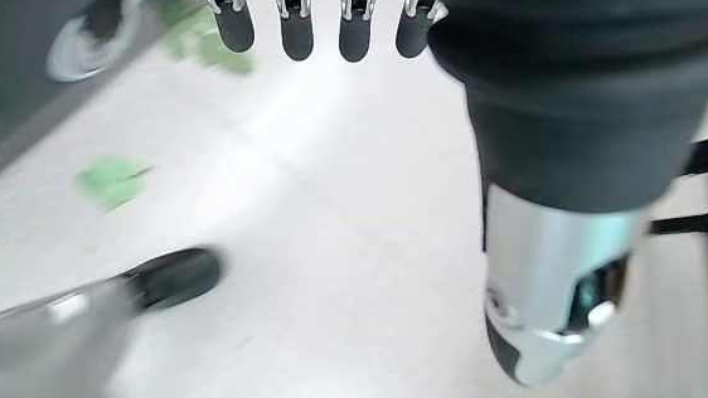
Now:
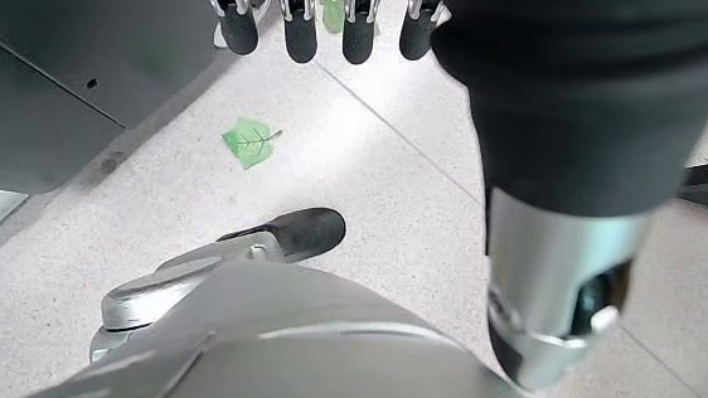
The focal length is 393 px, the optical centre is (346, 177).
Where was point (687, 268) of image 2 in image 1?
hidden
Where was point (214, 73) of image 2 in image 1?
[66, 107]
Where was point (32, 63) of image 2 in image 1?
out of view
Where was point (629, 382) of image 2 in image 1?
[512, 387]
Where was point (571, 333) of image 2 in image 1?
on the gripper
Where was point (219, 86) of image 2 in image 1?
[74, 121]
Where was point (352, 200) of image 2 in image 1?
[232, 236]
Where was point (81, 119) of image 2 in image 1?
out of view
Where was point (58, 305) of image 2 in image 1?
out of view
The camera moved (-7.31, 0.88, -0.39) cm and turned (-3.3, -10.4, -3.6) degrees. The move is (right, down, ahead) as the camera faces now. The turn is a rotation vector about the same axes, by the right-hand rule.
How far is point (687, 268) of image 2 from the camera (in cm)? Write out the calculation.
Match in image 1: hidden, so can't triangulate
Estimated depth ≈ 66.7 cm
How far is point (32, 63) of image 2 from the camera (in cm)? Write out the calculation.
Match in image 1: out of view, so can't triangulate
Estimated depth ≈ 30.2 cm
